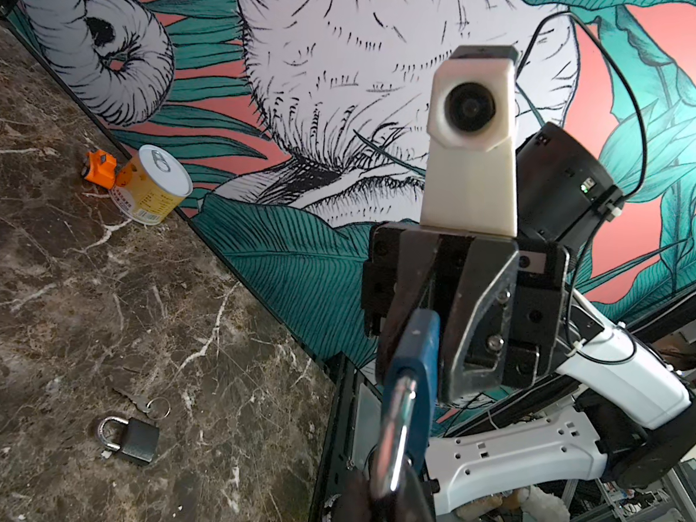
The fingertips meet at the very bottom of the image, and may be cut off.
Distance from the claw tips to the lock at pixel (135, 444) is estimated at 342 millimeters.
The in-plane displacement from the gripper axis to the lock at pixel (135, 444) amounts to 210 millimeters left and 198 millimeters down.
